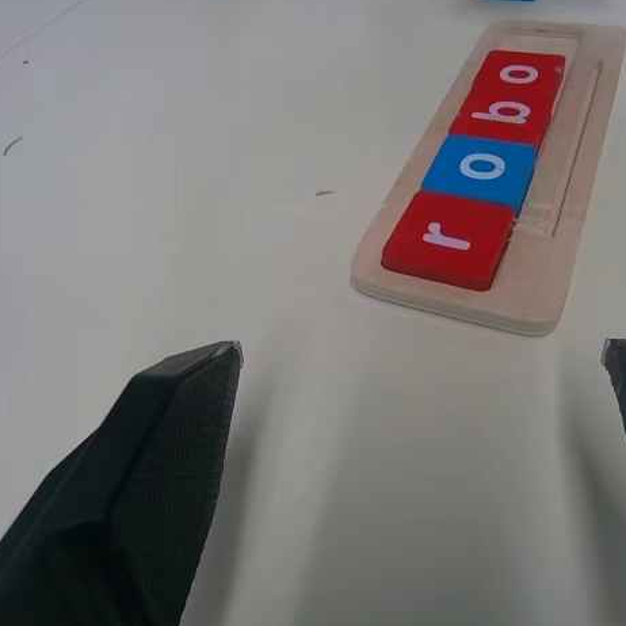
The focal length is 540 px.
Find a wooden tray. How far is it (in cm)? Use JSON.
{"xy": [523, 304], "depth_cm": 14.3}
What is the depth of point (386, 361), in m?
0.141
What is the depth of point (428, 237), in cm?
15.1
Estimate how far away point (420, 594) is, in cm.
10.5
